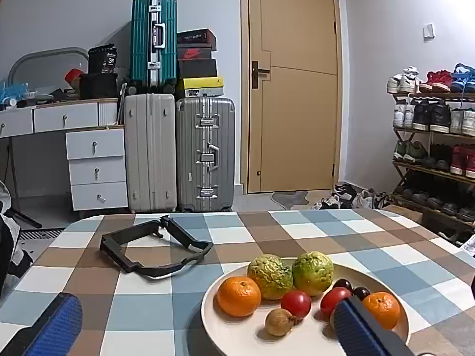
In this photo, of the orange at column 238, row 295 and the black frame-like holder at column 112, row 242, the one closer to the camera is the orange.
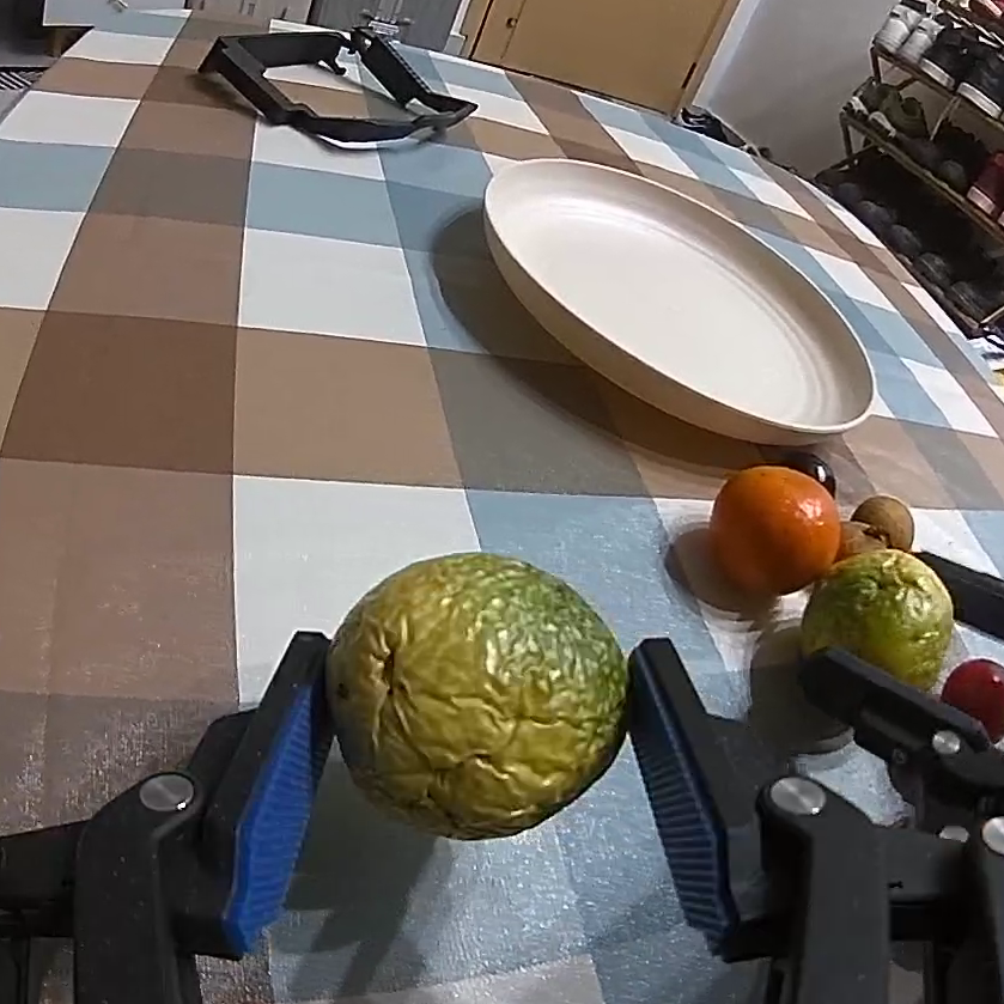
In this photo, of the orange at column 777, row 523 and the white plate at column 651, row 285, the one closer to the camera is the orange.
